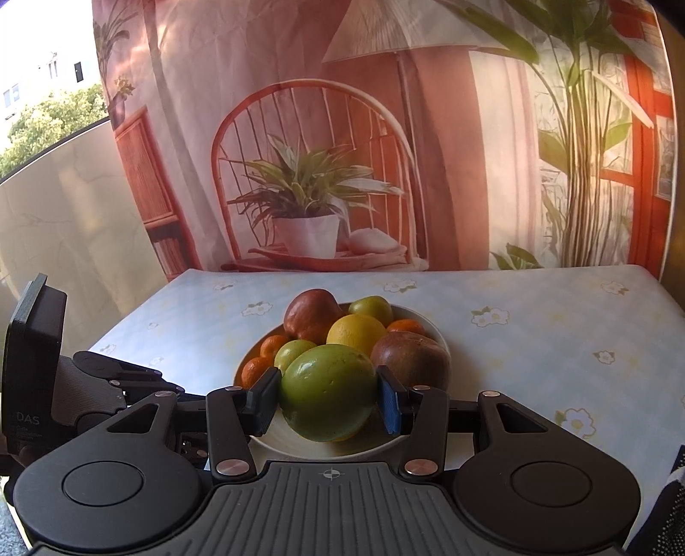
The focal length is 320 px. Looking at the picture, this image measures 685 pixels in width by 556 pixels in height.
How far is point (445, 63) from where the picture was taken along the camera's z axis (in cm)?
34.7

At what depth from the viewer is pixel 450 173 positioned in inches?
17.60

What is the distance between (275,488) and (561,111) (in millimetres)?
545

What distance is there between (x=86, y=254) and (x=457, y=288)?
1.081 meters

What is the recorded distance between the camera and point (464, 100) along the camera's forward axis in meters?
0.372

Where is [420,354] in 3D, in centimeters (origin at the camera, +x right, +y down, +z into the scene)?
(5.8, 3.5, 19.4)

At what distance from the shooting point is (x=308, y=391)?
0.116 meters

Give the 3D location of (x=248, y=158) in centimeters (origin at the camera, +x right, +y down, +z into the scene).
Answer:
(-14.9, -26.6, 54.9)

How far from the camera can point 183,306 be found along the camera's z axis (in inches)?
20.16

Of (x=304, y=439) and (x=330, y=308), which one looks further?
(x=330, y=308)

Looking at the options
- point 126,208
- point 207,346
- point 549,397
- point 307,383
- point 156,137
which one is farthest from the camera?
point 126,208

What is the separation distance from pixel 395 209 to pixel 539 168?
0.831 feet

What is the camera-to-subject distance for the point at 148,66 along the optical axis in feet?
1.588

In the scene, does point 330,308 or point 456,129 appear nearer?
point 330,308

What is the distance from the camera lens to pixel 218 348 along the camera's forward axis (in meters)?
0.376

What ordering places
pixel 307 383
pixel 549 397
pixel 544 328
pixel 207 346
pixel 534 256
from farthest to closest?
1. pixel 534 256
2. pixel 207 346
3. pixel 544 328
4. pixel 549 397
5. pixel 307 383

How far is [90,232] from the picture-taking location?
826 millimetres

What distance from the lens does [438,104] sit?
0.390 meters

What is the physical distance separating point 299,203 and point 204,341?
30.6 cm

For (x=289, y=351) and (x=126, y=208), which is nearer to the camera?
(x=289, y=351)

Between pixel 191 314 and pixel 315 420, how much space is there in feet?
1.371

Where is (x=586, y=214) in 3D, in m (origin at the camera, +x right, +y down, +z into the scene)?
(0.421, -0.138, 0.379)

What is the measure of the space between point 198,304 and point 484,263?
0.497 m
